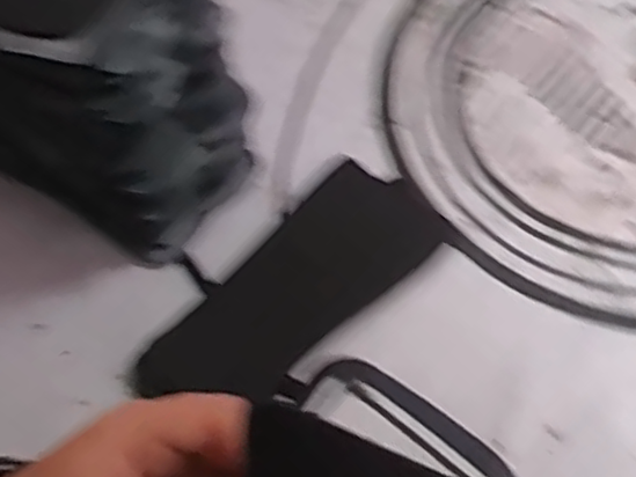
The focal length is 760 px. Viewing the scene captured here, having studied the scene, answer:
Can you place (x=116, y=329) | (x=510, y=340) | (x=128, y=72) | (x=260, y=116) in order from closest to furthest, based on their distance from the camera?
(x=128, y=72)
(x=510, y=340)
(x=116, y=329)
(x=260, y=116)

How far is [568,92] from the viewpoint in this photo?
52.5 cm

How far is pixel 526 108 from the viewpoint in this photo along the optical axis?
1.707ft

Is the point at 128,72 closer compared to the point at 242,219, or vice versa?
the point at 128,72

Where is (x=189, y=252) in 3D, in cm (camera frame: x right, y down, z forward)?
(-8.1, 0.9, 49.6)

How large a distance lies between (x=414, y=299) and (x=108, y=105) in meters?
0.20

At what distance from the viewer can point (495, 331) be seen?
1.425 feet

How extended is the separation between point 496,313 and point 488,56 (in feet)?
0.70

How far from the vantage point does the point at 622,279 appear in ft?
1.45

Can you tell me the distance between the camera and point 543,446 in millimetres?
400

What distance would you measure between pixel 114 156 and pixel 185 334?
11.3 centimetres

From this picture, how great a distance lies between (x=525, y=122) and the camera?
51.3 cm

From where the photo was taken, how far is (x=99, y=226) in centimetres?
51.8

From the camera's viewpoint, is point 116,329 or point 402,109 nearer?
point 116,329

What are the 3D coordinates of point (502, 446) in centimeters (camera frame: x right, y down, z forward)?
(9.7, 10.9, 40.1)

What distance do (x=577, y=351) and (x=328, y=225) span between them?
0.17 m

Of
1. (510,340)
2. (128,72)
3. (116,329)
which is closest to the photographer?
(128,72)

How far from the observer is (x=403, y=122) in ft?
1.74

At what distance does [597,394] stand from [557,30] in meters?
0.29

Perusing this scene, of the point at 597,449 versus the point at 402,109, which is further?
the point at 402,109

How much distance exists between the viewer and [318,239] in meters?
0.48

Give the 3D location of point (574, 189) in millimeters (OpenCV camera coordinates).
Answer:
(165, -32, 480)

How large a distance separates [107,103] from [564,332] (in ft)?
0.91
